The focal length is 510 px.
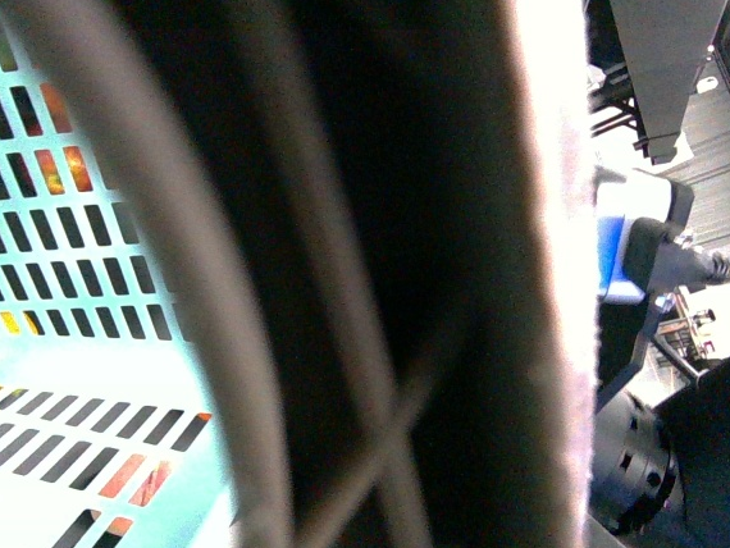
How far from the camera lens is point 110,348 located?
0.900ft

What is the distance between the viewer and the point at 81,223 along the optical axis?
0.25 metres

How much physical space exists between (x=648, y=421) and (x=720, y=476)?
28 millimetres

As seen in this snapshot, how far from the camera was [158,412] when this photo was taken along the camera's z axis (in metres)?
0.26

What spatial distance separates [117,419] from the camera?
26.0 cm

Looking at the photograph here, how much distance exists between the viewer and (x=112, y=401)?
0.28 meters

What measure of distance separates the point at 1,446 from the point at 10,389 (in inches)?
2.02

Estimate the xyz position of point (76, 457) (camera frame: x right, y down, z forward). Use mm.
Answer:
(-135, 86, 238)

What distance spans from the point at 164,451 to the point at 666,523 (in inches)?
8.14

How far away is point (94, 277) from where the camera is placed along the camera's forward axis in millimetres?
261

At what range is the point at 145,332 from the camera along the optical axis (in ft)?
0.87

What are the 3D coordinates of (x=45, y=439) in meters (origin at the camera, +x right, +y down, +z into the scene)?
(-0.159, 0.083, 0.252)

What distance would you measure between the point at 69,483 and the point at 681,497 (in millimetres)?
247

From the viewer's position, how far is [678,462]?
0.598ft

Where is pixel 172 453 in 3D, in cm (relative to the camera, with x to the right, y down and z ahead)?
(-8.7, 8.1, 23.0)

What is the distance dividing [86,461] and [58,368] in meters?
0.08

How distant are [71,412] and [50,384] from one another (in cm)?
3.4

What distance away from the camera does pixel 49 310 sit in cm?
23.3
